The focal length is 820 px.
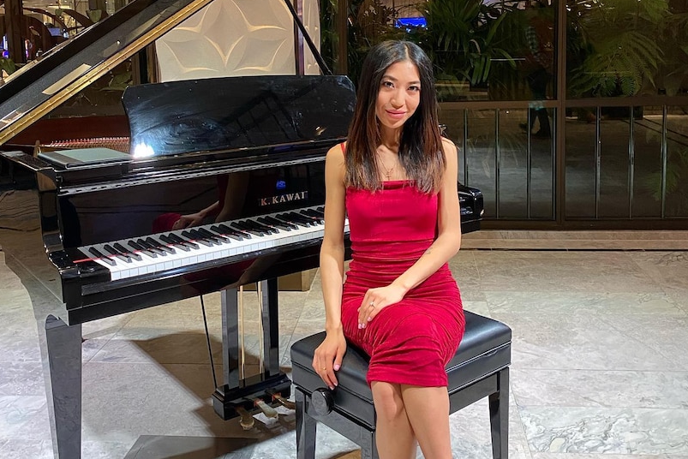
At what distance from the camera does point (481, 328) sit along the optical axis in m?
2.22

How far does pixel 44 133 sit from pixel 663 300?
3.08m

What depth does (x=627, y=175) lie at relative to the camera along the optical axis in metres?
5.60

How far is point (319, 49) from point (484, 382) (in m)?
3.25

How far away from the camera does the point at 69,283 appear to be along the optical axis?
6.71 feet

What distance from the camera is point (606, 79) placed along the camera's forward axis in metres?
5.43

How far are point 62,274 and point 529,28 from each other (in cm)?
420

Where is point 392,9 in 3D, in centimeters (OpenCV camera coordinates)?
(33, -150, 560)

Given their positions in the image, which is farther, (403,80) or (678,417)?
(678,417)

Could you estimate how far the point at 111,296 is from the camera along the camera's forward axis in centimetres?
212

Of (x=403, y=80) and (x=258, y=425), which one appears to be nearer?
(x=403, y=80)

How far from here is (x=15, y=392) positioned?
10.7 feet

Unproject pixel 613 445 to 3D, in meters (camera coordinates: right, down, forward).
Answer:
(0.89, 0.71, 2.71)

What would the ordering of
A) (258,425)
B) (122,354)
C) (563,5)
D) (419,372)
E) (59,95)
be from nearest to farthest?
(419,372) < (59,95) < (258,425) < (122,354) < (563,5)

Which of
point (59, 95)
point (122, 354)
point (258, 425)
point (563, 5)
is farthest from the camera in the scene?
point (563, 5)

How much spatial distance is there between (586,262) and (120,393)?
292cm

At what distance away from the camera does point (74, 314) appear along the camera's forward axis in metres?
2.07

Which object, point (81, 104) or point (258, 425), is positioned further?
point (81, 104)

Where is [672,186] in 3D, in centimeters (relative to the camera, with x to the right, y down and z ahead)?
(223, -29, 556)

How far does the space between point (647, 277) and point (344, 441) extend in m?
2.53

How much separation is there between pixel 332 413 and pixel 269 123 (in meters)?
1.13

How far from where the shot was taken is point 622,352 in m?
3.52

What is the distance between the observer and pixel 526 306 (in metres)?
4.15
